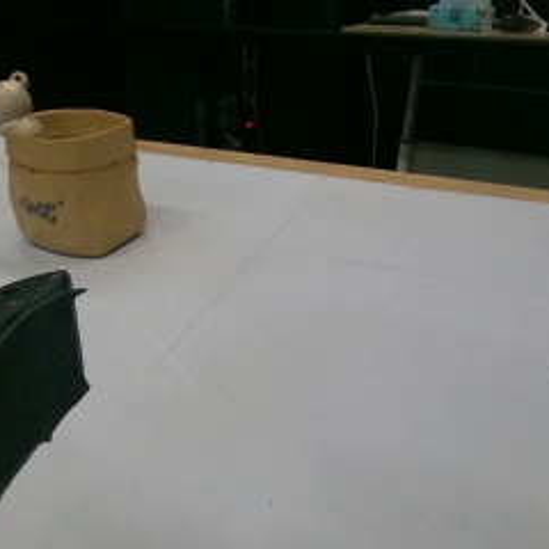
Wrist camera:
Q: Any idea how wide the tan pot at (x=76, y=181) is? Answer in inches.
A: 3.1 inches.
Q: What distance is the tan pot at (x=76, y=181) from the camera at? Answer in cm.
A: 28.8 centimetres.
